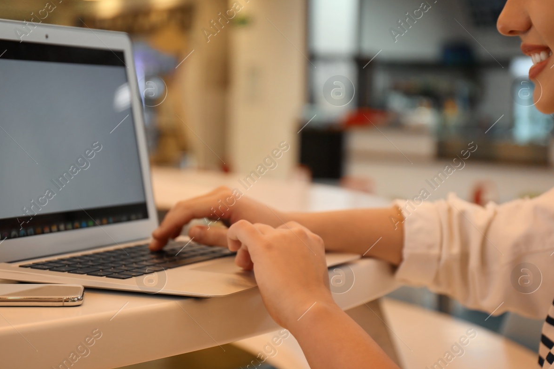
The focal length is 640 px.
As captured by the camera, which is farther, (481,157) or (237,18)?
(237,18)

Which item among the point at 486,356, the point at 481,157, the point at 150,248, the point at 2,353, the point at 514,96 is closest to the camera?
the point at 2,353

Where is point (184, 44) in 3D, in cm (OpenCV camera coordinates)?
(-127, -193, 874)

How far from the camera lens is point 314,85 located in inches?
279

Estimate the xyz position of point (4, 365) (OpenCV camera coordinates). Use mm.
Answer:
(-228, 152, 524)

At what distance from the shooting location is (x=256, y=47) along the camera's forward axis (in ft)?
24.0

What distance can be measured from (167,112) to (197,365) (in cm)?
789

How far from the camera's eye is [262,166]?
6.76 m

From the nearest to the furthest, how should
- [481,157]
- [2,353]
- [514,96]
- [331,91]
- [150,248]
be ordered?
[2,353] < [150,248] < [481,157] < [331,91] < [514,96]

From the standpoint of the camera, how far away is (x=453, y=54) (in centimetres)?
930

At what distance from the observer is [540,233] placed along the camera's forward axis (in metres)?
1.00

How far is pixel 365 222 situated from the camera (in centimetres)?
96

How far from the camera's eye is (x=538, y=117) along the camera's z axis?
7680mm

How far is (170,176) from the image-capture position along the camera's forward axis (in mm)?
2484

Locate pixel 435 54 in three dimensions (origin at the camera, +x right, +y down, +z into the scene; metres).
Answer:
(2.34, -1.93, 9.58)

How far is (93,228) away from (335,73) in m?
6.52

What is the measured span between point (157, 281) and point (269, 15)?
6.77 metres

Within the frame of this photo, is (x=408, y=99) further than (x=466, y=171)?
Yes

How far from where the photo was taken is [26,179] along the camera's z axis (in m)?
0.80

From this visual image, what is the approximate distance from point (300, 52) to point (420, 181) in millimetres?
1979

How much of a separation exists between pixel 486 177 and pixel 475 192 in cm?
333

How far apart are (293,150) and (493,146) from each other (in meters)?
2.03

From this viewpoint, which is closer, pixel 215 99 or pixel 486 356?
pixel 486 356
